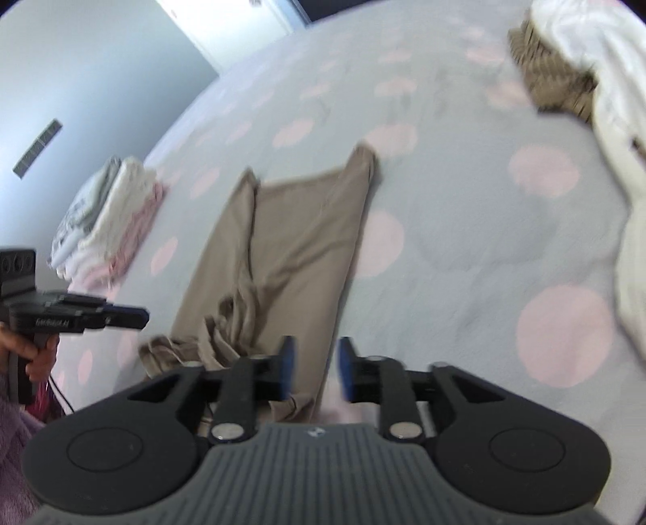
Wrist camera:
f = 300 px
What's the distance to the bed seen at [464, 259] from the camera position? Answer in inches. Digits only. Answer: 8
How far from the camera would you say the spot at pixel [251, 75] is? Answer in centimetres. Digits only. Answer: 93
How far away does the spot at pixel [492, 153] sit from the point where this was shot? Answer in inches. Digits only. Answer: 10
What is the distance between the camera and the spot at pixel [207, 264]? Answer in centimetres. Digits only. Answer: 35
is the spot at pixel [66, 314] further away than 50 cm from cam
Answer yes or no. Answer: No.
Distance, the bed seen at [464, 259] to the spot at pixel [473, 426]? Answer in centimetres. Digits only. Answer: 18
